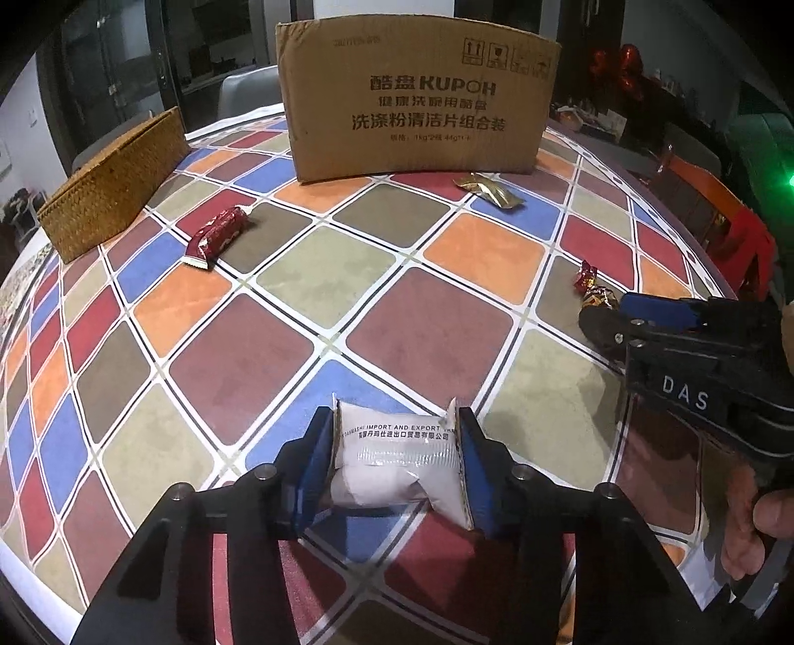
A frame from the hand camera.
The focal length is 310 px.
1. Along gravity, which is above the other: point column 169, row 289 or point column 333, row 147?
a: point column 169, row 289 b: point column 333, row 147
b
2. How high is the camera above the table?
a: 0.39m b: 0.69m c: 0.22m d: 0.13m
d
